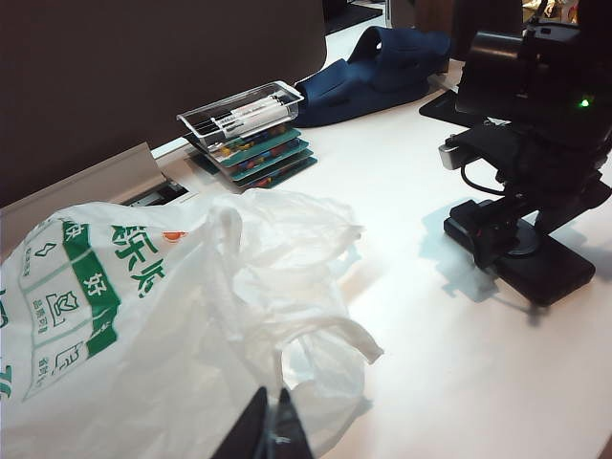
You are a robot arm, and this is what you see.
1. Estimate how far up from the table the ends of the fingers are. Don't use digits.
ten inches
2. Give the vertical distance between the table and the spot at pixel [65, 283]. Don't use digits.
five inches
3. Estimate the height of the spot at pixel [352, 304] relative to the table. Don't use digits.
zero inches
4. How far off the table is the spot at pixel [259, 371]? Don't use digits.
five inches
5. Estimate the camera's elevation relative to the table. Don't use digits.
thirteen inches
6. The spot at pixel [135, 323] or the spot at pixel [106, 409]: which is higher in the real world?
the spot at pixel [135, 323]
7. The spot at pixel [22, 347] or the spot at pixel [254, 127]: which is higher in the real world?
the spot at pixel [22, 347]
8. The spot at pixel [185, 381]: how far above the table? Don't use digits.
four inches
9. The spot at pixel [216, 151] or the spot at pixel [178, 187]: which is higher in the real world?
the spot at pixel [216, 151]
